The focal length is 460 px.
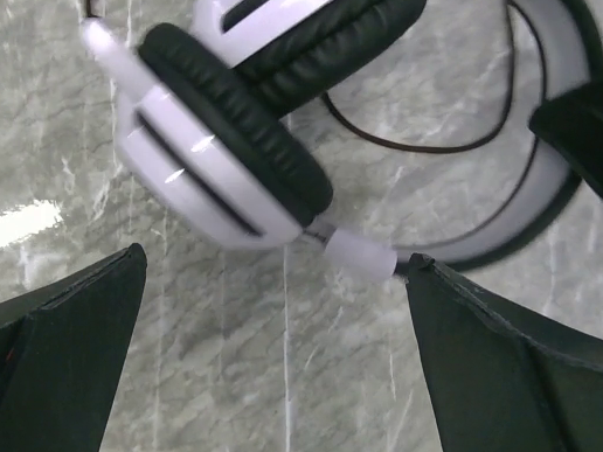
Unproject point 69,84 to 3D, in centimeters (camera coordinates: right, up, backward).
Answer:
(-12.8, 7.8, -24.5)

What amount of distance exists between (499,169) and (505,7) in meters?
0.134

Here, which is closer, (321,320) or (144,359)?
(144,359)

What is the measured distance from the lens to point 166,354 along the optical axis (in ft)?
0.858

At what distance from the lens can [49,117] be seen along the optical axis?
24.1cm

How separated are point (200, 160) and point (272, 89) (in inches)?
1.38

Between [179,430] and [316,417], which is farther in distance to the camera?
[316,417]

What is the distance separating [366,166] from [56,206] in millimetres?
192

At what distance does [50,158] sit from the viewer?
0.241m

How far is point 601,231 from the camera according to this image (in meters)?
0.396

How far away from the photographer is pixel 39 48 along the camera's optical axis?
23.9 cm

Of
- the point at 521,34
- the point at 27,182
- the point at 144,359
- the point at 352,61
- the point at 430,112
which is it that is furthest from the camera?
the point at 521,34

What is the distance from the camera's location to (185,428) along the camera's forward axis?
0.868ft

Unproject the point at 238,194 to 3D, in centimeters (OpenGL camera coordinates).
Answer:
(-2.1, 1.1, -15.5)

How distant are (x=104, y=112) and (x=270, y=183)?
14.6 cm

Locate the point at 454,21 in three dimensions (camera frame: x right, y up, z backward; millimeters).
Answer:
(117, 156, -343)

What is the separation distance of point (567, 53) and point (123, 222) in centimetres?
24.1

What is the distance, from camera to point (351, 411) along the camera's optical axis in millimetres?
304

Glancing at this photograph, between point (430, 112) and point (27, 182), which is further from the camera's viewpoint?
point (430, 112)

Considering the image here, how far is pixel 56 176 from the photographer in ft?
0.793

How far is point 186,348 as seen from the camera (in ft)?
0.871

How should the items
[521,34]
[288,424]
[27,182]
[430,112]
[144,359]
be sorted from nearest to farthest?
[27,182] → [144,359] → [288,424] → [430,112] → [521,34]

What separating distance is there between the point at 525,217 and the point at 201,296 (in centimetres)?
17.9
